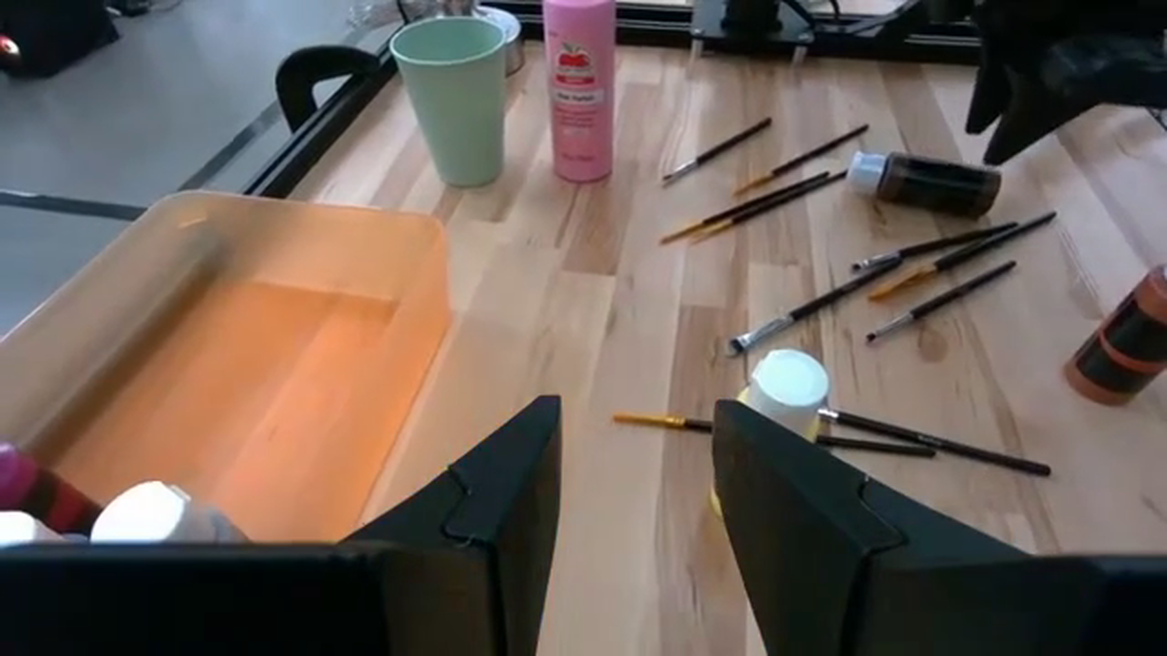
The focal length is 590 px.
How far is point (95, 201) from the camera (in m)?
1.94
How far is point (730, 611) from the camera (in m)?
0.26
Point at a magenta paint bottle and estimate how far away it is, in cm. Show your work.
Position in the image: (589, 130)
Opposite edges: (549, 91), (613, 91)
Apparent span = 613 - 549 = 64 px
Physical span: about 4.6 cm
Distance = focal length * physical span / apparent span = 590 * 4.6 / 64 = 42.4 cm
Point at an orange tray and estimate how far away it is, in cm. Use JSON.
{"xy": [212, 370], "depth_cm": 35.2}
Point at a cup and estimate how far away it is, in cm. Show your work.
Position in the image: (451, 93)
Opposite edges: (411, 102), (504, 102)
Apparent span = 504 - 411 = 93 px
Physical span: about 6.7 cm
Distance = focal length * physical span / apparent span = 590 * 6.7 / 93 = 42.5 cm
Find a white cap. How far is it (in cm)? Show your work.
Position in the image: (788, 390)
Opposite edges: (754, 370), (822, 404)
Apparent span = sqrt((822 - 754)^2 + (404 - 370)^2) = 76 px
Physical span: about 2.7 cm
Distance = focal length * physical span / apparent span = 590 * 2.7 / 76 = 21.0 cm
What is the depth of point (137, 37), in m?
2.83
